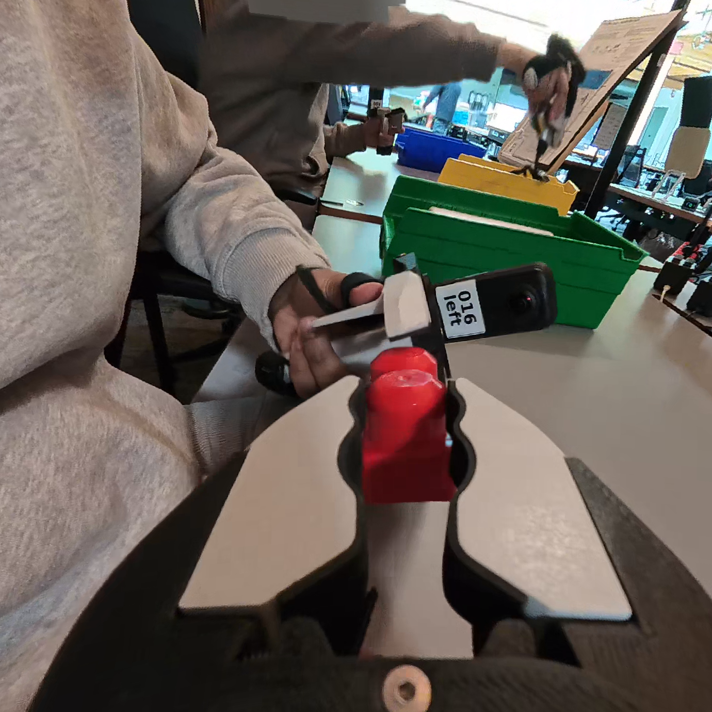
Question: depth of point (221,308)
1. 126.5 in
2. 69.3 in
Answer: 2

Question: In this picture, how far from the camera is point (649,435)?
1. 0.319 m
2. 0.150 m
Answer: 1

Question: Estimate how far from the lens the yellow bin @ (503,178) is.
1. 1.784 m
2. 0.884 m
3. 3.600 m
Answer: 2

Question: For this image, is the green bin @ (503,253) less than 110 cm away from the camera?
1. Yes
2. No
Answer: 1

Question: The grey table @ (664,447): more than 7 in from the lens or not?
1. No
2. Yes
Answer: 2

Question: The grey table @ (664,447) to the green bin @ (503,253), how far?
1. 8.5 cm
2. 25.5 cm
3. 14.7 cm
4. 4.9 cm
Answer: 2

